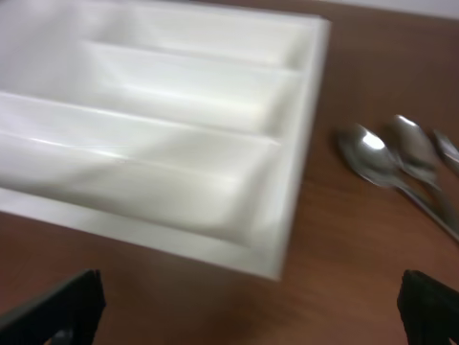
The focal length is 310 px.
sideways move to the spoon @ x=366, y=153: 11.0 centimetres right
forward distance from the gripper tips along the approach axis to the spoon @ x=366, y=153: 19.9 centimetres
